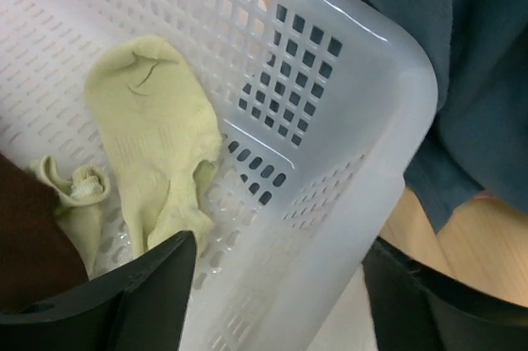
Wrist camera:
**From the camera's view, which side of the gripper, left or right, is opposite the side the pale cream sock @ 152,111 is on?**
right

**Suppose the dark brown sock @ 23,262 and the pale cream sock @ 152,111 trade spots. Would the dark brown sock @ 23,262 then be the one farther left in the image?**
no

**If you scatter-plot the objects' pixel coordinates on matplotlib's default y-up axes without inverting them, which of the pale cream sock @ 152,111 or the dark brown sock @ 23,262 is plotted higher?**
the dark brown sock

